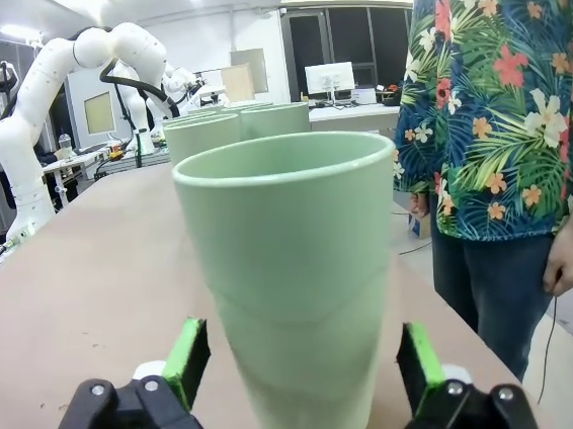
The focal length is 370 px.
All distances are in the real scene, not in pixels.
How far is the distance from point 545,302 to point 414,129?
36.5cm

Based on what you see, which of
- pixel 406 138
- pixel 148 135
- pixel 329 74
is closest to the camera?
pixel 406 138

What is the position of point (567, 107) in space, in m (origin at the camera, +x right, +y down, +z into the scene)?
(0.359, -0.135, 0.357)

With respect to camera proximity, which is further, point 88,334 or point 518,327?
point 518,327

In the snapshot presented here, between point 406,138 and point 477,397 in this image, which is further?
point 406,138

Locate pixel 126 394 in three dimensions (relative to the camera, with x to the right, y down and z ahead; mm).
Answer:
(-45, 51, 89)

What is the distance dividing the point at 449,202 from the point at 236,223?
0.466 meters

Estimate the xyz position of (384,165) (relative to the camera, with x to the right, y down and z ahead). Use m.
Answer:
(0.029, -0.014, 0.105)

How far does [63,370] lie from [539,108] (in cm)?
58.0

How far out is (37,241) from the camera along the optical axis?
653 millimetres

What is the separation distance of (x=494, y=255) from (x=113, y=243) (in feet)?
1.977

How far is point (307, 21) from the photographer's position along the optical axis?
4.998 metres

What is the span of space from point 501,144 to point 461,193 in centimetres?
9.2

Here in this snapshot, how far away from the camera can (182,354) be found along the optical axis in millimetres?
105

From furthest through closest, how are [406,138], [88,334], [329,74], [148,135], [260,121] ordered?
[329,74], [148,135], [406,138], [260,121], [88,334]

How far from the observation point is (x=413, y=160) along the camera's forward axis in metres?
0.600

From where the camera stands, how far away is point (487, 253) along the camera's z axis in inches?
19.80

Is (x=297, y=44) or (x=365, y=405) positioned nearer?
(x=365, y=405)

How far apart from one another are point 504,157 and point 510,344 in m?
0.343

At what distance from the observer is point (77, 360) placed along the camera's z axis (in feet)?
0.874

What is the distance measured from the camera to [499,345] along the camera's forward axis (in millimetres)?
545

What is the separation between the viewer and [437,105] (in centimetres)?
52.0

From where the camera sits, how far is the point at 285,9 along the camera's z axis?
16.078 feet
